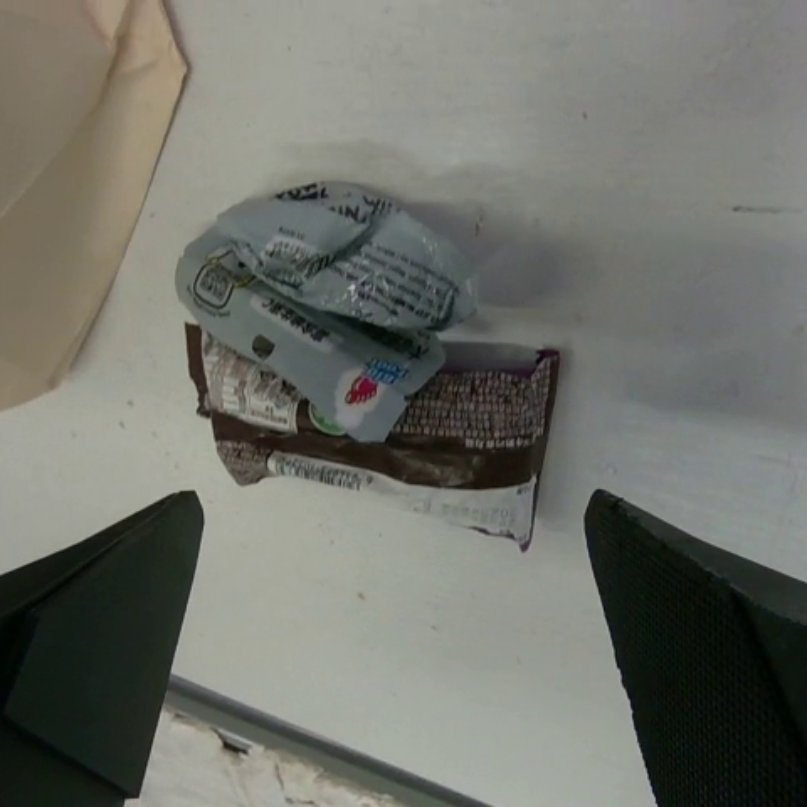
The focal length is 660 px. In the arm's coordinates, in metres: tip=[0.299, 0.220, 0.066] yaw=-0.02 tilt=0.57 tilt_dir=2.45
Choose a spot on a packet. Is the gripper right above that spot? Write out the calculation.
Packet: at (461, 454)
Going straight down, the gripper lands at: (443, 427)
Error right in the picture: about 0.006 m
Error up in the picture: about -0.006 m
Picture right, in the arm's axes = (cos(yaw), sin(yaw)) = (cos(-0.02), sin(-0.02)) = (1.000, -0.020)
Picture up, in the arm's axes = (-sin(yaw), cos(yaw)) = (0.020, 1.000)
Move = error right * picture right + error up * picture up = 0.006 * (1.000, -0.020) + (-0.006) * (0.020, 1.000) = (0.006, -0.006) m
Goal = tip + move = (0.299, 0.220) + (0.006, -0.006) = (0.305, 0.214) m
Distance to move = sqrt(0.006^2 + (-0.006)^2) = 0.008 m
Lined up (within 0.02 m)? 0.008 < 0.02, so yes
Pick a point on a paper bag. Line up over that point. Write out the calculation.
Paper bag: at (5, 121)
Going straight down, the gripper lands at: (443, 427)
Error right in the picture: about -0.111 m
Error up in the picture: about 0.071 m
Picture right, in the arm's axes = (cos(yaw), sin(yaw)) = (cos(-0.02), sin(-0.02)) = (1.000, -0.020)
Picture up, in the arm's axes = (-sin(yaw), cos(yaw)) = (0.020, 1.000)
Move = error right * picture right + error up * picture up = -0.111 * (1.000, -0.020) + 0.071 * (0.020, 1.000) = (-0.110, 0.073) m
Goal = tip + move = (0.299, 0.220) + (-0.110, 0.073) = (0.189, 0.293) m
Distance to move = sqrt((-0.110)^2 + 0.073^2) = 0.132 m
Already lined up (within 0.02 m)? 0.132 >= 0.02, so no
